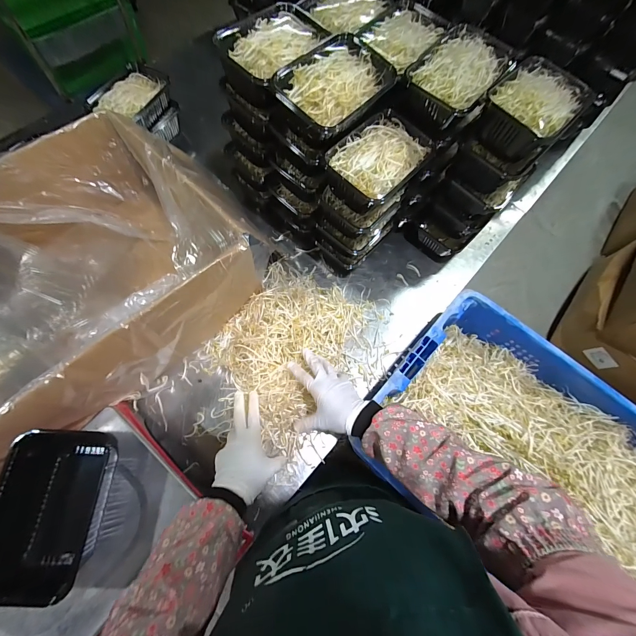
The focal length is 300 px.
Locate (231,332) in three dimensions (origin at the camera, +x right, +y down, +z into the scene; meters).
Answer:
(-0.177, 0.029, 0.623)

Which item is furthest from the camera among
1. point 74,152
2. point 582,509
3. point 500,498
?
point 74,152

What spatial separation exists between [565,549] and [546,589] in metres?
0.048

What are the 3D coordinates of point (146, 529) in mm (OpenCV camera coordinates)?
(-238, 293, 423)

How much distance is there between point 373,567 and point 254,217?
68.2 cm

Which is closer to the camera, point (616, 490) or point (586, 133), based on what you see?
point (616, 490)

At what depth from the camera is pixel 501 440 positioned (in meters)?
0.551

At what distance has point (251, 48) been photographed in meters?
0.464

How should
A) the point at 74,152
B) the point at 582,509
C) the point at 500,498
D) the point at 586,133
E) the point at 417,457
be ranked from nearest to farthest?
the point at 500,498
the point at 417,457
the point at 582,509
the point at 74,152
the point at 586,133

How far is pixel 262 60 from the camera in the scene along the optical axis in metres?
0.465

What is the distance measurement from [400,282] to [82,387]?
2.021 feet

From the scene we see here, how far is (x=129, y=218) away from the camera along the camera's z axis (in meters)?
0.709

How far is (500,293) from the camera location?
5.469 feet

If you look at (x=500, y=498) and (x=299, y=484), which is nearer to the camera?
(x=500, y=498)

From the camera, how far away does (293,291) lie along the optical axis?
62.3cm

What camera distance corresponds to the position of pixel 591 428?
587mm

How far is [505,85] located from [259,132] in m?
0.398

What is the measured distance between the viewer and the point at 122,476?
1.449 ft

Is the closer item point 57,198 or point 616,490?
point 616,490

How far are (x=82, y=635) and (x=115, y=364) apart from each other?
1.082 ft

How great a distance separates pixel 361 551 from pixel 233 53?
0.676 meters

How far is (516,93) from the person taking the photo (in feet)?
1.488

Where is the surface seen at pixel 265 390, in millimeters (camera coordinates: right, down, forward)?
(-97, 131, 555)
